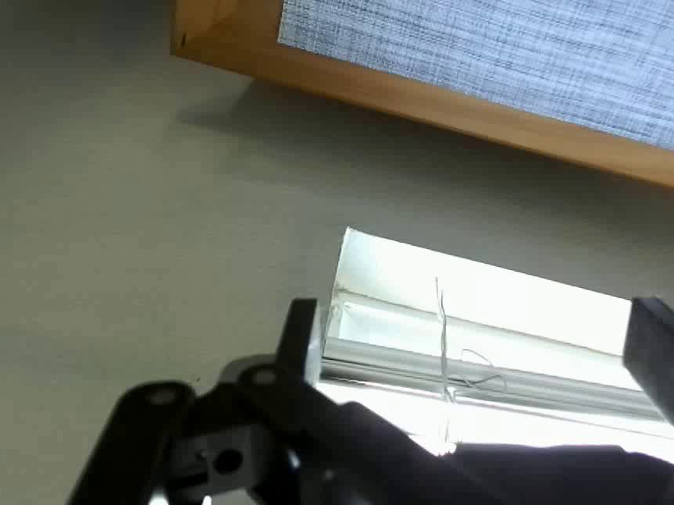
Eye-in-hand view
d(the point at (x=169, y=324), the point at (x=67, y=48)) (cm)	43.8
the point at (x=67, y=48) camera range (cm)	70.4
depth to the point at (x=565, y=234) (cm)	63.1
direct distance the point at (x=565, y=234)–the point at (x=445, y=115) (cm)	19.4
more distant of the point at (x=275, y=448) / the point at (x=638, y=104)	point at (x=638, y=104)
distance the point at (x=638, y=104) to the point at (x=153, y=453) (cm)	59.1
